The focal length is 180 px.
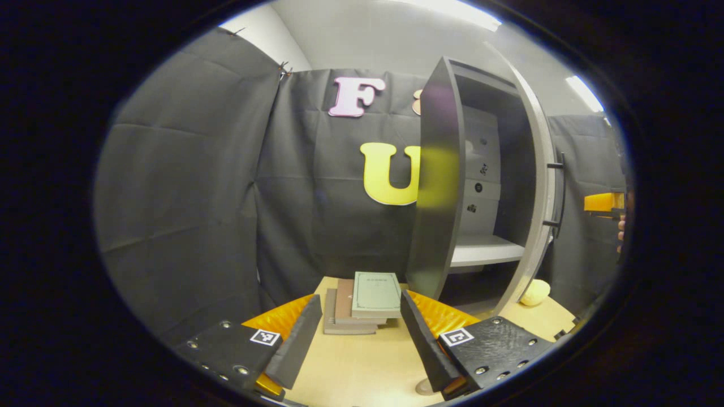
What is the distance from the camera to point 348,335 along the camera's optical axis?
459mm

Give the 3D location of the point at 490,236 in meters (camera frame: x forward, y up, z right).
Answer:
(0.615, -0.144, 0.550)

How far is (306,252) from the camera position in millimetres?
850

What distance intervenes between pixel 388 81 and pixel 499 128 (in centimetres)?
69.4

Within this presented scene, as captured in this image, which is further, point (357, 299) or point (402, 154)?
point (402, 154)

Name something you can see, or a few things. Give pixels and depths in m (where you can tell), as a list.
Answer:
- cabinet (435, 186): 0.490 m
- pale shelf (486, 249): 0.463 m
- small round disc (424, 387)
- wooden table (362, 373)

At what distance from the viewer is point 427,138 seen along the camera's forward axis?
56.3cm

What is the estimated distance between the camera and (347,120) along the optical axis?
826 mm

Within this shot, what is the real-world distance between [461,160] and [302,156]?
719mm

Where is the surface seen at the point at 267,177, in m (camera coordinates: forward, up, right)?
(0.786, 0.163, -0.457)

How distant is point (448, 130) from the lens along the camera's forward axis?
0.386 metres

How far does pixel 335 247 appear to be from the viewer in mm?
845

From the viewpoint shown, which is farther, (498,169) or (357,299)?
(498,169)

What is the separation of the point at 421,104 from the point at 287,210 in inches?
32.05

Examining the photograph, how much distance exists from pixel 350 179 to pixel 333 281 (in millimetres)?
576

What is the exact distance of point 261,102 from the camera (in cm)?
70.2

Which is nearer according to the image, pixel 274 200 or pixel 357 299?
pixel 357 299

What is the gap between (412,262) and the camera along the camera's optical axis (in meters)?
0.653
